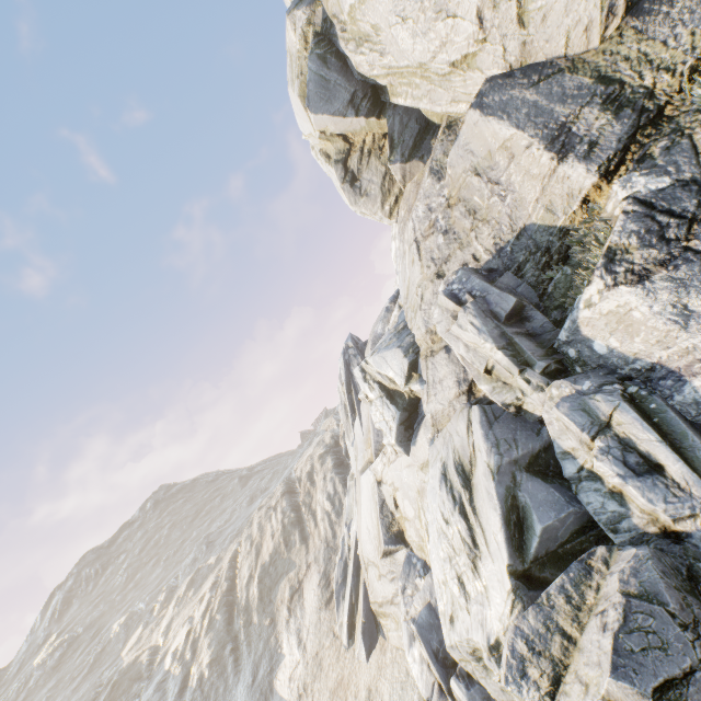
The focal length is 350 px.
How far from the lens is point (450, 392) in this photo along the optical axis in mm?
11398

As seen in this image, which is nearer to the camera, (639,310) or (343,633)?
(639,310)

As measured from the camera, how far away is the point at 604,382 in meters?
6.73

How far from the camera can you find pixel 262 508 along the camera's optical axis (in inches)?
1655

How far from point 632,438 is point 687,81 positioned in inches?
263

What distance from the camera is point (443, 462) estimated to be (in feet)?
35.3

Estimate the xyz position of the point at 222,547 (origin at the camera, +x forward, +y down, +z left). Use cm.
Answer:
(4800, 2692, 1748)

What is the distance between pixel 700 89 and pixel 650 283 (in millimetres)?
3708

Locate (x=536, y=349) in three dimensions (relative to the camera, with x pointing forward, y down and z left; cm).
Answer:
(798, -1, -423)

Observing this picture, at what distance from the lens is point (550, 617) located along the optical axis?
18.2ft

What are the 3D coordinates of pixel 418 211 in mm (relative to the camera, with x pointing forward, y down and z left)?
(14039, -5550, -2742)

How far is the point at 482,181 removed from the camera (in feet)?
34.3

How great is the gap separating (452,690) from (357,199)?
64.3 feet

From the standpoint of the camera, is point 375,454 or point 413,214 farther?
point 375,454

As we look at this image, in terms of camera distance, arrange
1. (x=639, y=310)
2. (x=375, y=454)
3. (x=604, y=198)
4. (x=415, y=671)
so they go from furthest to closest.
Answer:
(x=375, y=454)
(x=415, y=671)
(x=604, y=198)
(x=639, y=310)

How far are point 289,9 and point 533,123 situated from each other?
41.4 feet

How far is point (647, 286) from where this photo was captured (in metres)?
6.11

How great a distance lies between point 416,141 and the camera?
47.8ft

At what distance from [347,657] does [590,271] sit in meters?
19.9

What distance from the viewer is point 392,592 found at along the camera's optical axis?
15.0m

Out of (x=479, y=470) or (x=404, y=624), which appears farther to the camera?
(x=404, y=624)

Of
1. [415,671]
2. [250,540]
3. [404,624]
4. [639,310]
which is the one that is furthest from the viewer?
[250,540]

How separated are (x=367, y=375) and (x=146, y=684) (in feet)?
118
